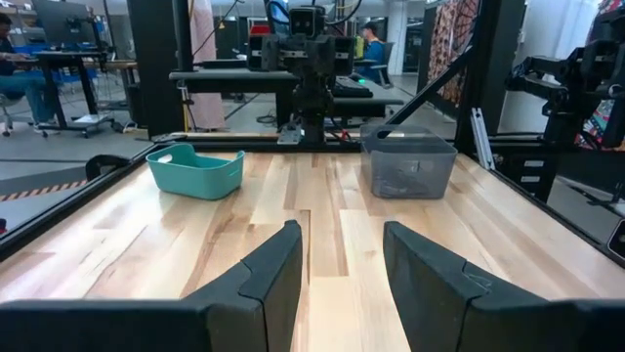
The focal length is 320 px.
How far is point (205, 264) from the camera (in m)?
0.366
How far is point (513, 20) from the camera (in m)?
3.250
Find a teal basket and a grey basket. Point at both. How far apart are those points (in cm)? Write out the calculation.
Teal basket: pixel (196, 176), depth ≈ 49.3 cm
Grey basket: pixel (406, 159), depth ≈ 49.4 cm
Offset across the image ≈ 32.8 cm
Depth offset = 49.4 − 49.3 = 0.1 cm
Straight-line distance = √(offset across the image² + depth offset²) = √(32.8² + 0.1²) = 32.8 cm
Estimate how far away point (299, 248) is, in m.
0.092
